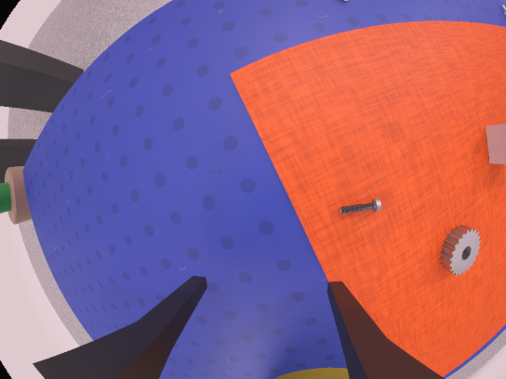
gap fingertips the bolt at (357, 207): 6.3 cm
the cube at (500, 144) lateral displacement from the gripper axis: right: 17.1 cm
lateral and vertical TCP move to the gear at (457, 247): right: 12.6 cm; up: 1.1 cm
